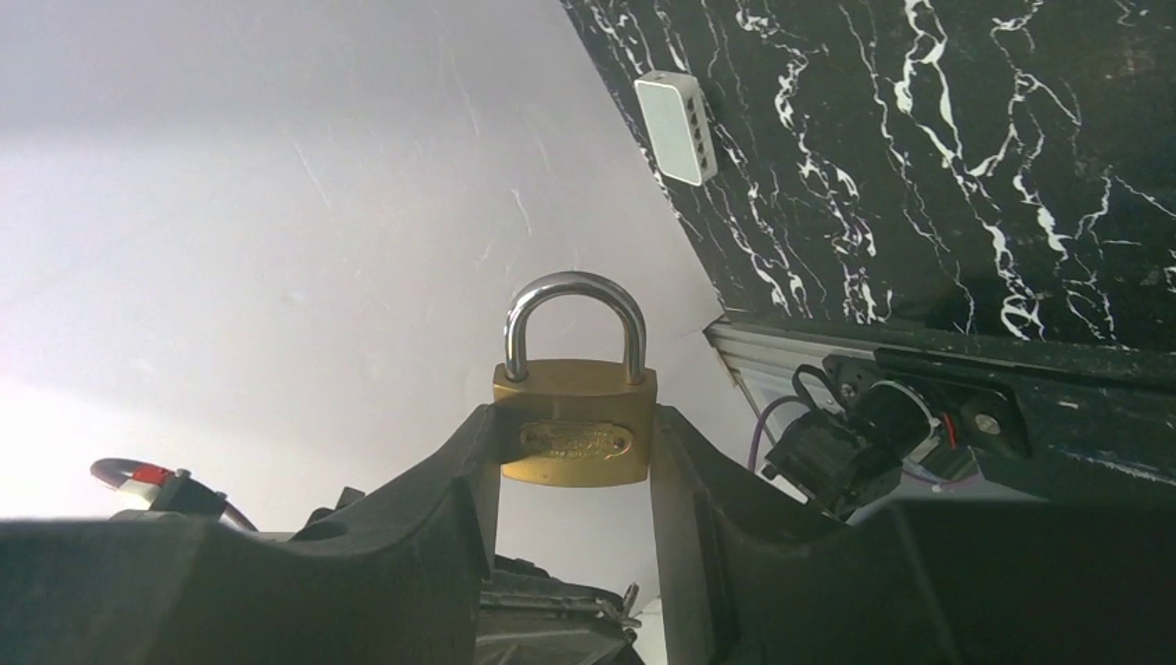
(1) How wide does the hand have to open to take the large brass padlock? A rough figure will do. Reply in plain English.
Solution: I'd estimate 4cm.
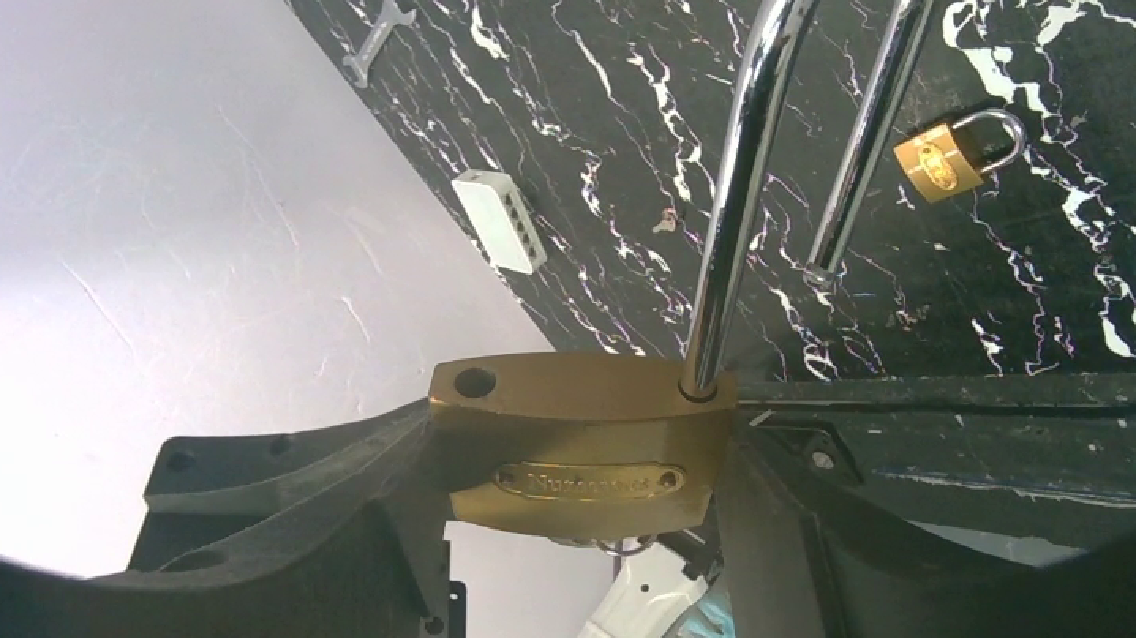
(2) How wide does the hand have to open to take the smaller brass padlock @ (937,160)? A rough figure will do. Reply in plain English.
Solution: I'd estimate 3cm.
